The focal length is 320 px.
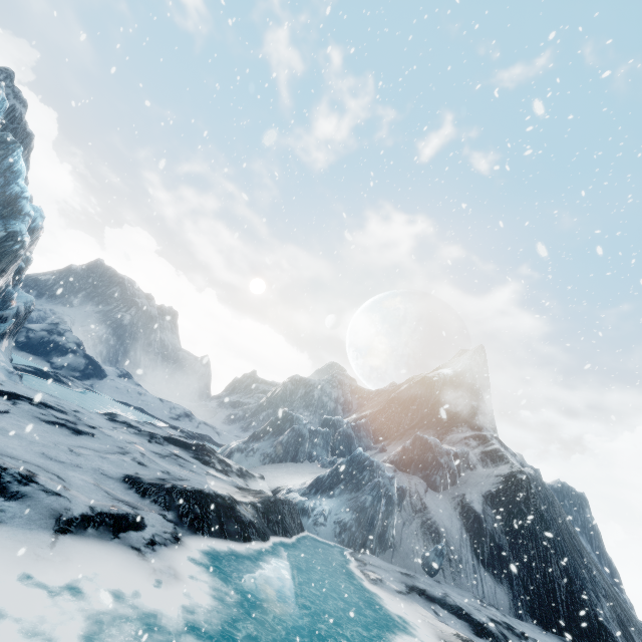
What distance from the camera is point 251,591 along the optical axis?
9352 millimetres

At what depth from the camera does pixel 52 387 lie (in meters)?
31.5

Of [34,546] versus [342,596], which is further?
[342,596]

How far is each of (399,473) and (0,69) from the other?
56172 mm

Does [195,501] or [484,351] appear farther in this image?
[484,351]

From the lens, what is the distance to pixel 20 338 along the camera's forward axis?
4641cm

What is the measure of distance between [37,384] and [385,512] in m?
31.8

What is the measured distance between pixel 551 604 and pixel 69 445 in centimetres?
2977

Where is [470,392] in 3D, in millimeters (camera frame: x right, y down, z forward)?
(22878, 10941, 48969)

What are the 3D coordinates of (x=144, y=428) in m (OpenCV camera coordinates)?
(-12.90, 7.90, 23.52)

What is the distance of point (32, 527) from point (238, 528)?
24.3 ft

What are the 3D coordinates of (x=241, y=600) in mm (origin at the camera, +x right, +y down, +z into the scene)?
(-2104, 7370, 8469)

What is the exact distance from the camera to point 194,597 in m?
7.43

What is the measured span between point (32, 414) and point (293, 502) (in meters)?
13.7

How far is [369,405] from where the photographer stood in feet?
173

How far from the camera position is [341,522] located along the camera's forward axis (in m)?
20.8

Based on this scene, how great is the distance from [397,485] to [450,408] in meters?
24.1

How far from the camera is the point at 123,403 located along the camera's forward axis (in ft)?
147

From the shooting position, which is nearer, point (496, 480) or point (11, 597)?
point (11, 597)

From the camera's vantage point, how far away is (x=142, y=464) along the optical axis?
48.2 ft

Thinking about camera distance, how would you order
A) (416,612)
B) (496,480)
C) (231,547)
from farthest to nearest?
(496,480) → (416,612) → (231,547)

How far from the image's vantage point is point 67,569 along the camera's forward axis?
250 inches

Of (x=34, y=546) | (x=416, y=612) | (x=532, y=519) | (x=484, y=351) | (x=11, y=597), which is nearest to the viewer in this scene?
(x=11, y=597)
